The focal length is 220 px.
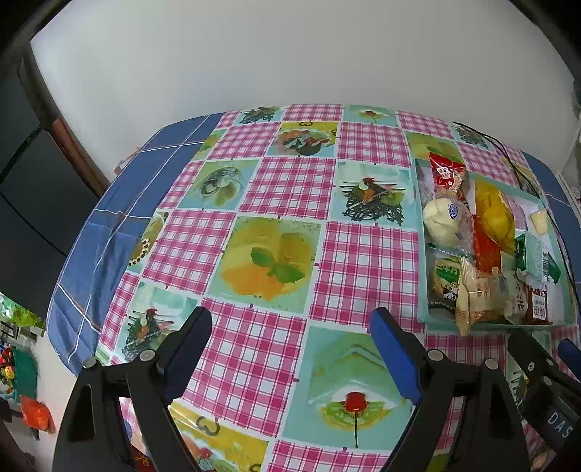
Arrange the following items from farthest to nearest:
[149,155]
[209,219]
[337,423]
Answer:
[149,155], [209,219], [337,423]

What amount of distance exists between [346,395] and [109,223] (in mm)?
502

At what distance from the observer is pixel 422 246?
0.207 metres

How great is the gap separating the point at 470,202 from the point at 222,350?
1.247 ft

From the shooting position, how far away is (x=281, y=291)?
0.232m

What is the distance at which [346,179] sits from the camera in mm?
303

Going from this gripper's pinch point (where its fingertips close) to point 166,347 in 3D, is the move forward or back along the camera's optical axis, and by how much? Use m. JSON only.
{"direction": "back", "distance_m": 0.060}

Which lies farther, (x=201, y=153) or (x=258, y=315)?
(x=201, y=153)

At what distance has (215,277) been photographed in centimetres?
25.3

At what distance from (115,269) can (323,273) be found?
1.081 ft

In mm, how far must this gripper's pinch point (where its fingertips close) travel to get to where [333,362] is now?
97

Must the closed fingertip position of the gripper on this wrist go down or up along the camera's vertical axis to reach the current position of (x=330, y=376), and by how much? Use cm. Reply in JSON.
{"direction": "down", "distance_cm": 8.0}

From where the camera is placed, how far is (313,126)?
1.249 feet

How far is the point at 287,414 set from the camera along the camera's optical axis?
0.529ft

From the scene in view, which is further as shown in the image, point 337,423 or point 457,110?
point 457,110

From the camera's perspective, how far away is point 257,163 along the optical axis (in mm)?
352

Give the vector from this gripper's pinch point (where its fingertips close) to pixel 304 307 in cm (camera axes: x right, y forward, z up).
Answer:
(1.5, 8.8, -2.3)

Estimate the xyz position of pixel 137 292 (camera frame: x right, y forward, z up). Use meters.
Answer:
(-0.216, 0.260, -0.061)

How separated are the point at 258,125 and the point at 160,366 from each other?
1.542 feet

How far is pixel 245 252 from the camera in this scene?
0.265 m

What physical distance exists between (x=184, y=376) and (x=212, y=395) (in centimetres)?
14.9

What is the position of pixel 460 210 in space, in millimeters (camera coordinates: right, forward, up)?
(167, 169, 38)

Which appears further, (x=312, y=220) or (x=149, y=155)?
(x=149, y=155)

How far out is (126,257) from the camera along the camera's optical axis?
0.296 m

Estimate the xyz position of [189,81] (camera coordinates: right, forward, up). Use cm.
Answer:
(-28.3, 45.3, 47.6)

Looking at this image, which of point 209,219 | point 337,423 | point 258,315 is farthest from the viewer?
point 209,219

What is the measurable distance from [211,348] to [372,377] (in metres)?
0.161
